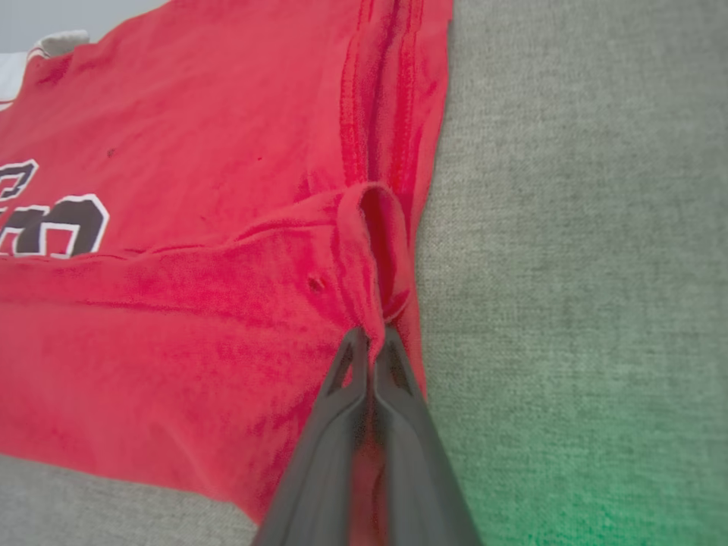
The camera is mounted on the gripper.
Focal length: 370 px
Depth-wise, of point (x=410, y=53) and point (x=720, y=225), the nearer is point (x=720, y=225).
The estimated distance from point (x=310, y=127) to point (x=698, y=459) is 14.5 cm.
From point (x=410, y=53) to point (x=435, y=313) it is 9.6 cm.
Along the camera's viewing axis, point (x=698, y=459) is 8.3 cm out.
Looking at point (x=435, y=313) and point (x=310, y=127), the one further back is point (x=310, y=127).
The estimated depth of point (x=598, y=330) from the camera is 9.8 cm.
